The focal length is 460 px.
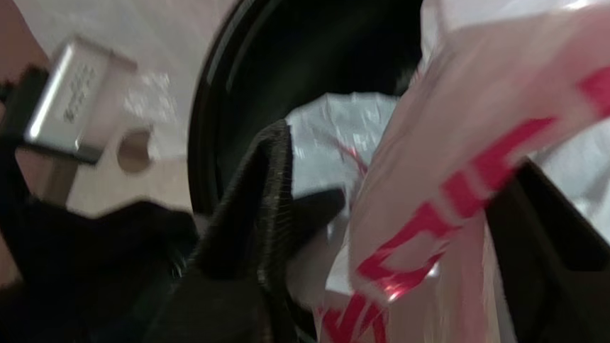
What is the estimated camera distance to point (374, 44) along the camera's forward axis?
31.7 centimetres

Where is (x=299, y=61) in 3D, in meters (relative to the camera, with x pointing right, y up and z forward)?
(-0.003, 0.075, 0.308)

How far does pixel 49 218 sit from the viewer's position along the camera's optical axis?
16.9 cm

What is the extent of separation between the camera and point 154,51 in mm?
383

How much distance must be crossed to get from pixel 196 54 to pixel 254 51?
11.7 centimetres

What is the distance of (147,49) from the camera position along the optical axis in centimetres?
38.2

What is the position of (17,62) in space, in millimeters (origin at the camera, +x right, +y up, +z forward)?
(-273, 105, 457)

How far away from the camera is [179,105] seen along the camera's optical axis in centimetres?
42.7

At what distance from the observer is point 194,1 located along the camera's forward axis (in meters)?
0.336

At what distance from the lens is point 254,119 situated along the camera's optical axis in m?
0.305

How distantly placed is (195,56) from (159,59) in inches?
1.26

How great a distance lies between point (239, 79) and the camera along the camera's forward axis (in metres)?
0.282

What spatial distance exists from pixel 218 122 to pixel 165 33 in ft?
0.431

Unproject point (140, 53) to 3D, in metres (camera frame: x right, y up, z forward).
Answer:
(-0.135, 0.097, 0.386)

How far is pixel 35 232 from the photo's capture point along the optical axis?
0.165m
